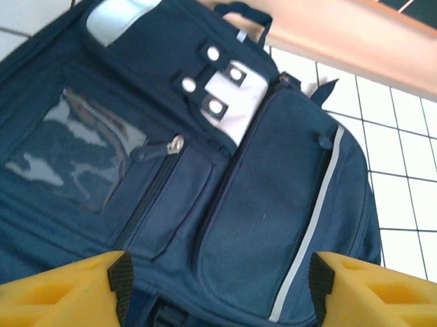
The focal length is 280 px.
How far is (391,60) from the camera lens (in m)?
0.556

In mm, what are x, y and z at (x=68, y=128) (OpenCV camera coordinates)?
(-125, -29, 228)

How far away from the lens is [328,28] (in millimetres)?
479

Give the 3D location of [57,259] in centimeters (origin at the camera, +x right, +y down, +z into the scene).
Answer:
(-12.9, 7.7, 21.8)

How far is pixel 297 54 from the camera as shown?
1.632 feet

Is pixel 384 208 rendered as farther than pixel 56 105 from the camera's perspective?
Yes

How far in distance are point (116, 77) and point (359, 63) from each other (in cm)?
49.9

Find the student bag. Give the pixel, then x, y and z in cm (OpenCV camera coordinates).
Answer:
(274, 205), at (5.5, 4.2, 27.3)

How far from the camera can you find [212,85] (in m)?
0.289

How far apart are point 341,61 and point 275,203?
39.8 cm

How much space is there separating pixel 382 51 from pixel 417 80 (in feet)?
0.494

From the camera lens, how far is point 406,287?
69 mm

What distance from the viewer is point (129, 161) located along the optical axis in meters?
0.237

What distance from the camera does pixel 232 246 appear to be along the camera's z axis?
9.79 inches

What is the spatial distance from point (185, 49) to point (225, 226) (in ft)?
0.609

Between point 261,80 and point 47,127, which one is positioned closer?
point 47,127

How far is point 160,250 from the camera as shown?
0.754ft

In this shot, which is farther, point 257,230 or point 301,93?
point 301,93
